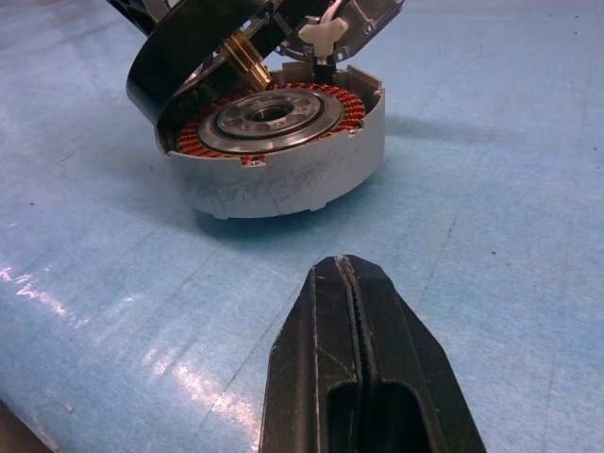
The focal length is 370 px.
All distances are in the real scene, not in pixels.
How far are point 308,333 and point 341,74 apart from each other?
0.143 metres

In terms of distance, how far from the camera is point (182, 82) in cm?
12.4

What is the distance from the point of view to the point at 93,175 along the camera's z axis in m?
0.203

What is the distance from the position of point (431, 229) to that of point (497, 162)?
0.187ft

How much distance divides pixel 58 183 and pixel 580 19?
15.60 inches

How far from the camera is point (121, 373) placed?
11.4 centimetres

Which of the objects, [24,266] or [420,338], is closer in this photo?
[420,338]

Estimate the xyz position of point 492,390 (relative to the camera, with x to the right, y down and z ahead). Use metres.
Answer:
(0.051, 0.043, 0.097)

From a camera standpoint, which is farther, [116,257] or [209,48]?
[116,257]

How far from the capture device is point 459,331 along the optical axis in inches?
4.34

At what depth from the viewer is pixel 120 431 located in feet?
0.332

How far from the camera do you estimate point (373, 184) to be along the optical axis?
0.167 metres

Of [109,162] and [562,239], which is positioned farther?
[109,162]

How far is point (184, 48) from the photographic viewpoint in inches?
4.63

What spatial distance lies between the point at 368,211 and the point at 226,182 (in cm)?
6.0

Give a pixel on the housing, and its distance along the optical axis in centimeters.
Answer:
[284, 156], 12.2 centimeters

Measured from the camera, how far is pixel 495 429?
0.090 m

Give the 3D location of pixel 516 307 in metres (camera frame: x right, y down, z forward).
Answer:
(0.068, 0.025, 0.114)
